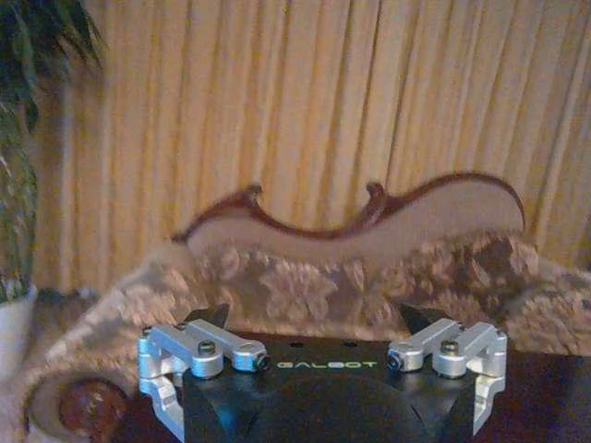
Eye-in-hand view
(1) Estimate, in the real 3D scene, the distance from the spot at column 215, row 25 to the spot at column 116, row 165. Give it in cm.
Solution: 95 centimeters
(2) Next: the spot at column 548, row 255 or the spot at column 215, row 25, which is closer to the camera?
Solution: the spot at column 215, row 25
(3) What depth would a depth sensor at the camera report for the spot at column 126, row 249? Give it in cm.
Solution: 217 centimeters
